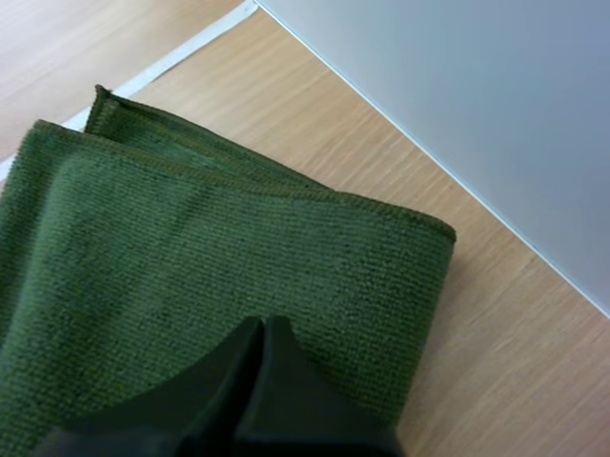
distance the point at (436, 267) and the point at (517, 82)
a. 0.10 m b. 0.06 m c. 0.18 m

b

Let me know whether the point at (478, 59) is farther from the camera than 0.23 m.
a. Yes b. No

b

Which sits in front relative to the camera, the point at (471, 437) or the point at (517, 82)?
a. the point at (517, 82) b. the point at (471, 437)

a

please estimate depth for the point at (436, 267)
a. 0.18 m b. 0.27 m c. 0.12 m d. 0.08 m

c

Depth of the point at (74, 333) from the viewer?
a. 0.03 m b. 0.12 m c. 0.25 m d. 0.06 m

b

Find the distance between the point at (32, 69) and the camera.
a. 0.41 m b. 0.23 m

b

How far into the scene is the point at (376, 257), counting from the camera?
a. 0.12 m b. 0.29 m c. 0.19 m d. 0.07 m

a

